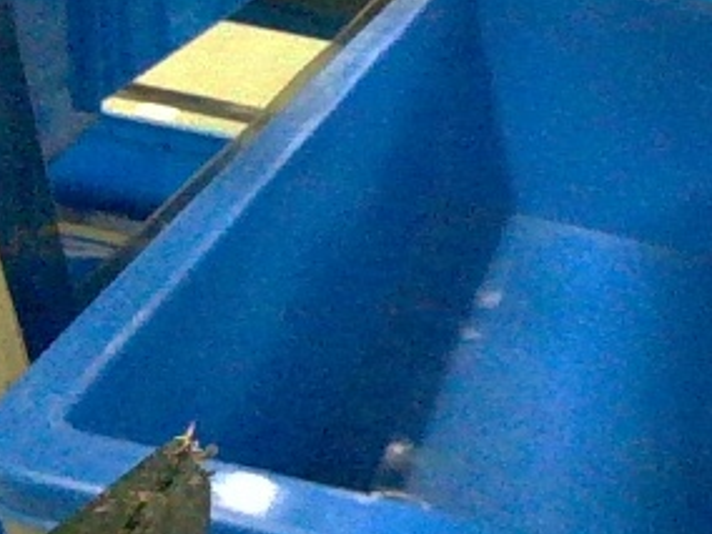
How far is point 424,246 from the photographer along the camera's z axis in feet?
2.088

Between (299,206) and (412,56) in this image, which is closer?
(299,206)

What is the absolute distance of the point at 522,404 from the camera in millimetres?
528

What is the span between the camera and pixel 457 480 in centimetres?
48.0

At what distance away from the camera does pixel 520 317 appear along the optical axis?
59.3cm

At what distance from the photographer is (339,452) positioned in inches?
19.14

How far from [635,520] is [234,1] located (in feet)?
2.310

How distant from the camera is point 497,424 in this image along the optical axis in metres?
0.514

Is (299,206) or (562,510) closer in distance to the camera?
(299,206)

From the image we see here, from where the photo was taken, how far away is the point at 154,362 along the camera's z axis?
0.284 meters

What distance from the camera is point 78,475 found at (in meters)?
0.227

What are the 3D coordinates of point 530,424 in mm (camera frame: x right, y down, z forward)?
(91, 82, 516)

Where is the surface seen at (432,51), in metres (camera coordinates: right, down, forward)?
(0.043, -0.121, 0.558)

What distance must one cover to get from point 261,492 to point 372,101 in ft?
0.875

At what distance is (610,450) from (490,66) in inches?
10.63

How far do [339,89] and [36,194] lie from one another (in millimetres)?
122

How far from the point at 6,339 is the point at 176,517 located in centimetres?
33.7

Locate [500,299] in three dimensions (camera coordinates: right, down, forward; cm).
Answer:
(8.8, 2.0, 60.6)

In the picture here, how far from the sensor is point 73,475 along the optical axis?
22.6 cm

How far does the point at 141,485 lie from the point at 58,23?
0.637 metres
